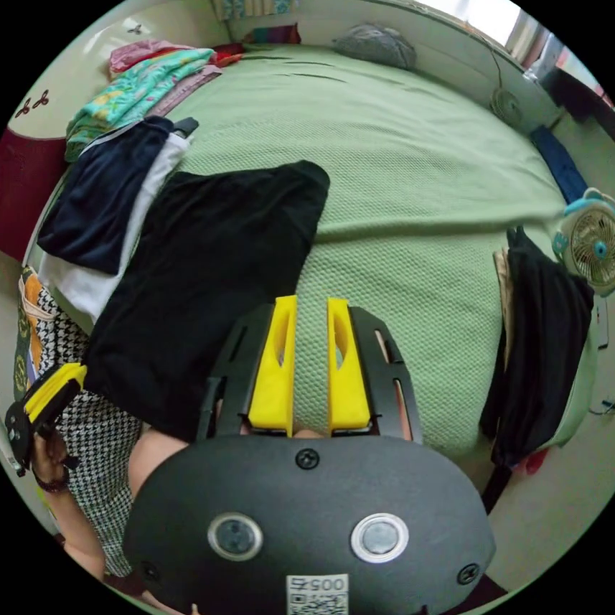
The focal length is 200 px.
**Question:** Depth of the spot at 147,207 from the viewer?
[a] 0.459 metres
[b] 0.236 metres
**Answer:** [b]

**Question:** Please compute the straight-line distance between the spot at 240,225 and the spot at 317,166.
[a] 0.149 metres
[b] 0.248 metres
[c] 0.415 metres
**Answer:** [a]

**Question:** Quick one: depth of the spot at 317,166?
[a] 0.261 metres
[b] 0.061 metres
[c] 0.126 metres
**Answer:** [a]

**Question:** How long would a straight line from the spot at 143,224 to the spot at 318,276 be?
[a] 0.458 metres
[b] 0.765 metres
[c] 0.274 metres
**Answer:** [c]

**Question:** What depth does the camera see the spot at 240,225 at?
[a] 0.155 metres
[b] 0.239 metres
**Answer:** [b]

